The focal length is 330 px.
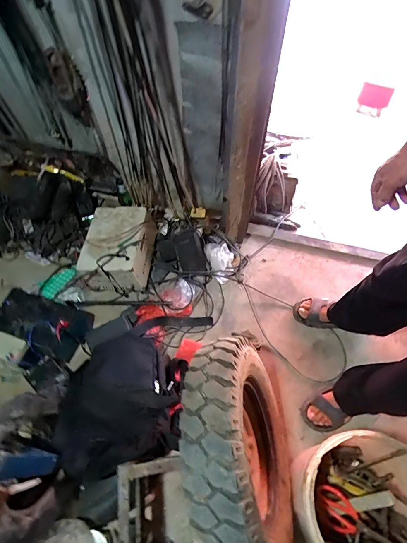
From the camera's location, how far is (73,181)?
133.1 cm

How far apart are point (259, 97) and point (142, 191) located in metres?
0.557

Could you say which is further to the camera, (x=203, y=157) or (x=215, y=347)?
(x=203, y=157)

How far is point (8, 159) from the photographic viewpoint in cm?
123.8

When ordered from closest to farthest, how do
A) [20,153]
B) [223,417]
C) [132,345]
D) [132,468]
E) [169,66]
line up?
[223,417] → [132,468] → [169,66] → [132,345] → [20,153]

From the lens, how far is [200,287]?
128.4 cm

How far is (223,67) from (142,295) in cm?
80.3

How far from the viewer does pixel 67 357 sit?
3.672 feet

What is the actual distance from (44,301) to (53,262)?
0.307 meters

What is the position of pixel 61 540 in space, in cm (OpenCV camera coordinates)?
(-33.2, 63.0, 76.7)

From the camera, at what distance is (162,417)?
0.979m

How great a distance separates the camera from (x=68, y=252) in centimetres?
135.0

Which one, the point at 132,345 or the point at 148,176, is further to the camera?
the point at 148,176

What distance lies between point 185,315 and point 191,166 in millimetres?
555

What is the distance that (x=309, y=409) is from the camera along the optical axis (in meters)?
1.060

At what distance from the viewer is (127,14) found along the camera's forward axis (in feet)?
2.257

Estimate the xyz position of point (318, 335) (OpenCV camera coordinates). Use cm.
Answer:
(42.5, 23.8, 121.2)

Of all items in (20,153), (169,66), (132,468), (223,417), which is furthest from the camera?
(20,153)

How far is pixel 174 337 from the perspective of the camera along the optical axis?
118.9 cm

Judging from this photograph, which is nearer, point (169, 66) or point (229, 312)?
point (169, 66)

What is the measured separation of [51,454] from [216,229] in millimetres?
990

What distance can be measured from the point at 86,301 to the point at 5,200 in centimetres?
60.8

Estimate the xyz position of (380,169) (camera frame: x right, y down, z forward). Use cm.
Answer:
(33.7, -19.4, 62.3)
